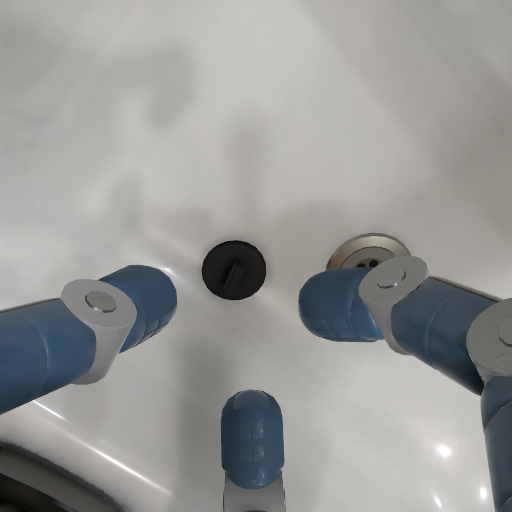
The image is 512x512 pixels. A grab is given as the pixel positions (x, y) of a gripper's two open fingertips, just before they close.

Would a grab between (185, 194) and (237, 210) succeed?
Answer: No

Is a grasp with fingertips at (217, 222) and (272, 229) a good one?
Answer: No

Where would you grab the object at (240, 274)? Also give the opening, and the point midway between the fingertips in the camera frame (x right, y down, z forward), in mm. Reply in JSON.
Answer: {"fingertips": [[211, 267], [255, 279]], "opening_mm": 29, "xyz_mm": [-14, 11, 304]}

